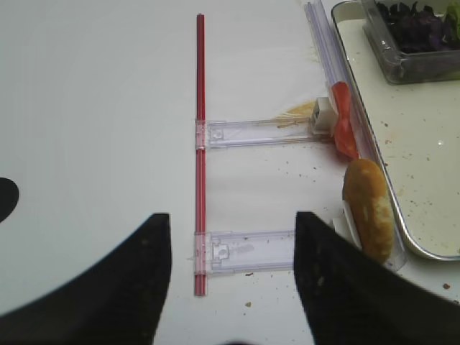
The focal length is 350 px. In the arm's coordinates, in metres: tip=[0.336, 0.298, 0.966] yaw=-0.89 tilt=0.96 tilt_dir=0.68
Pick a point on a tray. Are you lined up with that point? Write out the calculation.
Tray: pixel (411, 122)
Spot straight below the gripper: (230, 329)
Offset right in the picture ≈ 0.208 m
Offset up in the picture ≈ 0.210 m
Picture right, in the arm's axes = (cos(yaw), sin(yaw)) = (cos(-0.89), sin(-0.89)) = (0.629, -0.777)
Picture up, in the arm's axes = (-sin(yaw), cos(yaw)) = (0.777, 0.629)
Move = offset right × picture right + offset up × picture up = 0.208 × (0.629, -0.777) + 0.210 × (0.777, 0.629) = (0.294, -0.030) m
Goal = tip + move = (0.336, 0.298) + (0.294, -0.030) = (0.630, 0.268) m
Length of the move = √(0.294² + (-0.030)²) = 0.296 m
Lined up (within 0.02 m)? 0.296 ≥ 0.02, so no
